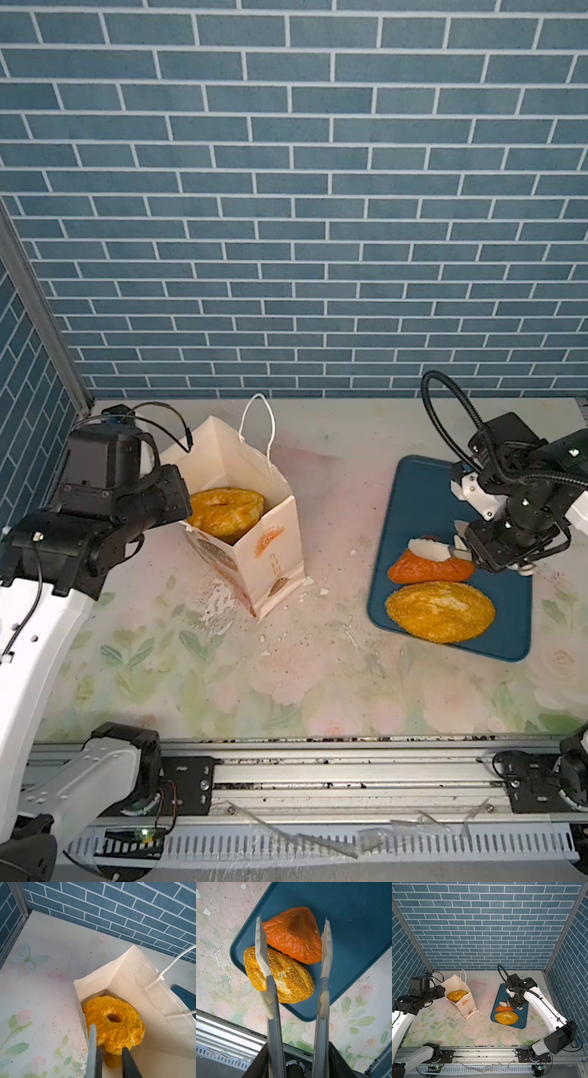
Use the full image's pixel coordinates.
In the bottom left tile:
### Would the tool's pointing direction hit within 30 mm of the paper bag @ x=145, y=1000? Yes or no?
No.

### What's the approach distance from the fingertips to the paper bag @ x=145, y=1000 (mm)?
124 mm.

